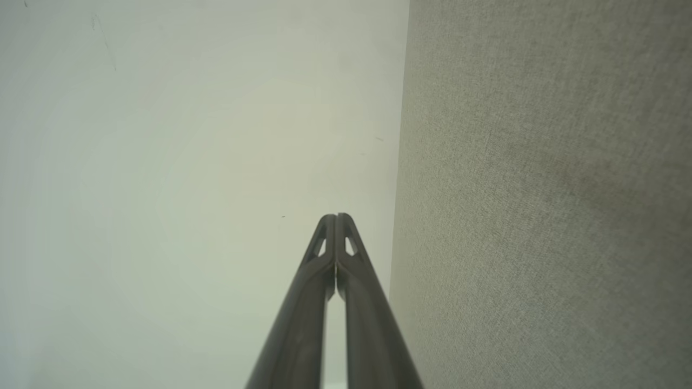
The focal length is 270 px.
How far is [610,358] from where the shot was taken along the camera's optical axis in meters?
0.123

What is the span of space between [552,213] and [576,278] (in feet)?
0.123

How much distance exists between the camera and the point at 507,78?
18.0 centimetres

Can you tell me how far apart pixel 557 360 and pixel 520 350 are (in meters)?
0.029

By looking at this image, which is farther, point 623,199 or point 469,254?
point 469,254

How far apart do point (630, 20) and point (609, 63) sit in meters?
0.017

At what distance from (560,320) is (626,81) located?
0.411 ft

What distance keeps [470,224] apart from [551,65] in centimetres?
12.8

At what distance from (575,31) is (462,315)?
22.6cm

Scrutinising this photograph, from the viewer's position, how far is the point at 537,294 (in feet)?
0.541

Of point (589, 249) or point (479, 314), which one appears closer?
point (589, 249)

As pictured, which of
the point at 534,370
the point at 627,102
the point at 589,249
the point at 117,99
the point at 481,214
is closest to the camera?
the point at 627,102

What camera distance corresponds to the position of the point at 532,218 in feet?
0.545

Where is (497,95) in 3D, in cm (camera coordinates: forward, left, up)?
(19.2, -11.0, 8.7)

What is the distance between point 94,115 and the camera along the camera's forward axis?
42.3cm

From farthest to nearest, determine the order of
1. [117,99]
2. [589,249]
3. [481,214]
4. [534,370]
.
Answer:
1. [117,99]
2. [481,214]
3. [534,370]
4. [589,249]

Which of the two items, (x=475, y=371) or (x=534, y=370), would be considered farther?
(x=475, y=371)

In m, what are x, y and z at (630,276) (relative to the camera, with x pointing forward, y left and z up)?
(0.112, -0.126, -0.027)

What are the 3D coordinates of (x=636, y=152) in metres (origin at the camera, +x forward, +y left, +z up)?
(0.108, -0.123, 0.027)

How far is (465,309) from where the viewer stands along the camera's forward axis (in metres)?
0.248

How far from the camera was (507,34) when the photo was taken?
177mm

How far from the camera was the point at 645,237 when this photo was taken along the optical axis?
10.6 cm

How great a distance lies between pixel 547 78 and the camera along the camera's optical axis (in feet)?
0.486
